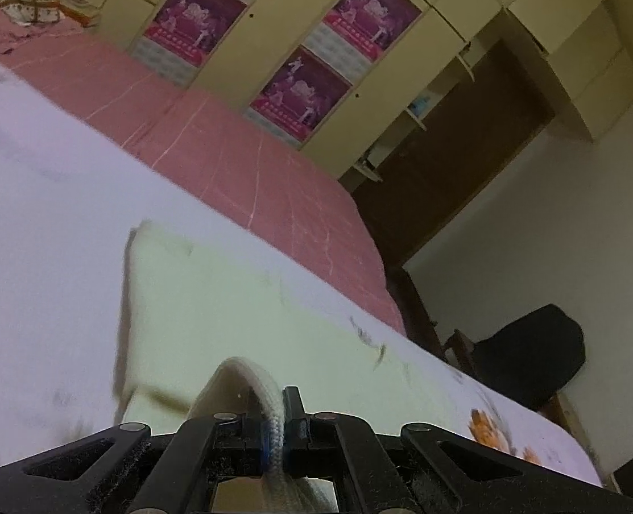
* **lens-to-spot at (391, 228) distance:** 3.5 meters
* **range the spot at (139, 52) to the spot at (304, 179):** 1.3 meters
* **the spot at (304, 179) camera range:** 1.8 meters
